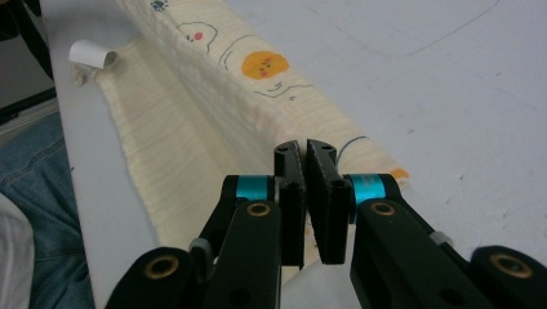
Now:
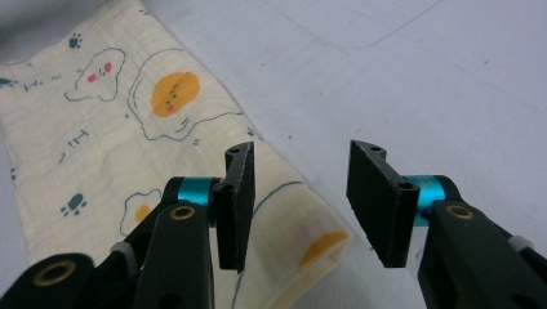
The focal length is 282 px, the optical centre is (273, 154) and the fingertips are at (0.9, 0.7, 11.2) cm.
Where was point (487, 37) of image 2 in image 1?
[499, 56]
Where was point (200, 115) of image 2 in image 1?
[294, 82]
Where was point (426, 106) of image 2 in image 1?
[452, 102]
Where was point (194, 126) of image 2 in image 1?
[288, 88]
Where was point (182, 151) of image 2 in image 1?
[276, 104]
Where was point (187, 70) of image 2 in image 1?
[277, 52]
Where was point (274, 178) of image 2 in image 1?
[349, 132]
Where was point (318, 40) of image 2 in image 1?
[365, 48]
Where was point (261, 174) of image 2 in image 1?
[339, 131]
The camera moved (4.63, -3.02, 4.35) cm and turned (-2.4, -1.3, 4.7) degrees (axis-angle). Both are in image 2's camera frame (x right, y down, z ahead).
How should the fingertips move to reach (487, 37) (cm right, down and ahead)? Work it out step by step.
Same point in image 1: (499, 56)
Lens distortion: small, but the parallax is too slight for a reliable depth
Depth: about 16.5 cm
Right of the camera: about 12.7 cm
Down from the camera: about -6.9 cm
Offset = (right, down, depth) - fingertips = (12.7, -6.9, 16.5) - (0.9, 0.7, 11.2) = (11.8, -7.6, 5.3) cm
Would closing now pinch that exact spot? no
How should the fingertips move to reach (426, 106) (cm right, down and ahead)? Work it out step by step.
Same point in image 1: (452, 102)
Lens distortion: small
With the camera's turn undone = (452, 102) rotated by (2.4, 1.3, -4.7) degrees = (457, 74)
Parallax in y = 74 - 106 = -32 px
Pixels from centre = 74 - 154 = -80 px
Depth = (focal length * move down - pixels from centre * move ahead) / parallax = (282 * (-3.02) - (-80) * 4.35) / (-32) = (-851.64 - (-348)) / (-32) = -503.64 / (-32) = 15.7 cm
Right of the camera = (x - centre x) * depth / focal length = (426 - 273) * 15.7 / 282 = 8.5 cm
Down from the camera = (y - centre y) * depth / focal length = (106 - 154) * 15.7 / 282 = -2.7 cm
Offset = (right, down, depth) - fingertips = (8.5, -2.7, 15.7) - (0.9, 0.7, 11.2) = (7.6, -3.4, 4.5) cm
Would closing now pinch that exact spot? no
